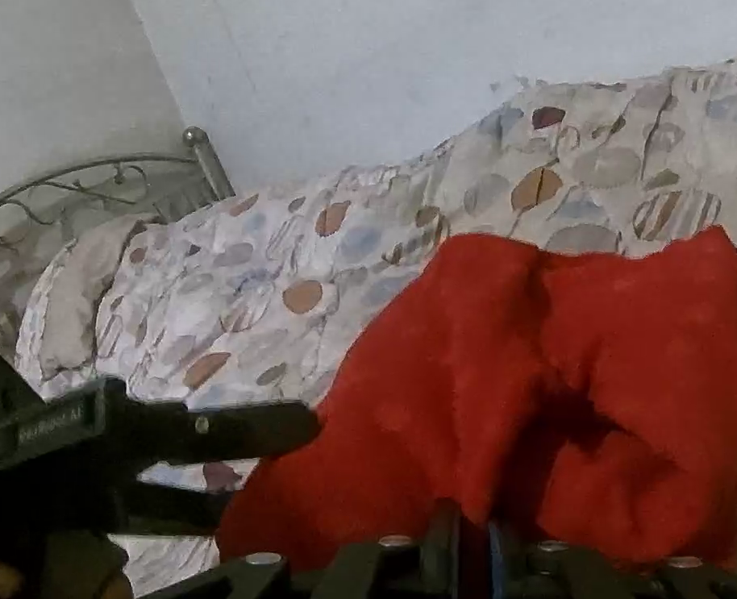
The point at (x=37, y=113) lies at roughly 1.72 m from the camera.
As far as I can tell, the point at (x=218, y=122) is 2.12 m from the camera.
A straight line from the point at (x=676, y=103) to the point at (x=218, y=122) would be 1.82 m long.
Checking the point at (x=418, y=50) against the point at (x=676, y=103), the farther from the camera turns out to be the point at (x=418, y=50).
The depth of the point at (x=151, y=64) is 2.10 m.
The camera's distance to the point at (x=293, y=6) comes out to 1.74 m.
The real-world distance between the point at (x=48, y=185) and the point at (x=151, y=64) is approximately 0.67 m.
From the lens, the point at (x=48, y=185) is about 1.71 m away.
